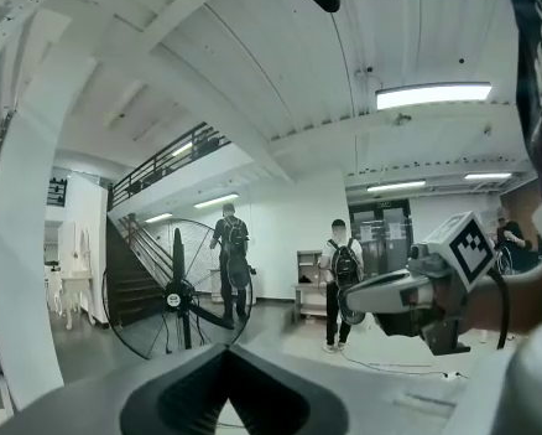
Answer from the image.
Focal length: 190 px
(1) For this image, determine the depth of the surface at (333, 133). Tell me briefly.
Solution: That's 7.8 feet.
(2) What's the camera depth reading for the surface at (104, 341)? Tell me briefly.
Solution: I'd say 4.3 feet.
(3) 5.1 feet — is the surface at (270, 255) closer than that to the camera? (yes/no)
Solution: No
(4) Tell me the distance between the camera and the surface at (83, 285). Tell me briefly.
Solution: 5.4 feet, roughly.
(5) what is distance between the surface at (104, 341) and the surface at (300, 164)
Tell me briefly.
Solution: I'd say 13.1 feet.
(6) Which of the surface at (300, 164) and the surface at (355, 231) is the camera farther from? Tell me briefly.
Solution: The surface at (355, 231) is the more distant one.
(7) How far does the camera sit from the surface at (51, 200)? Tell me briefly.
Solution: Depth: 10.3 feet.
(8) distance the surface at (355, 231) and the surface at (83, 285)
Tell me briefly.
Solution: It's about 20.7 feet.
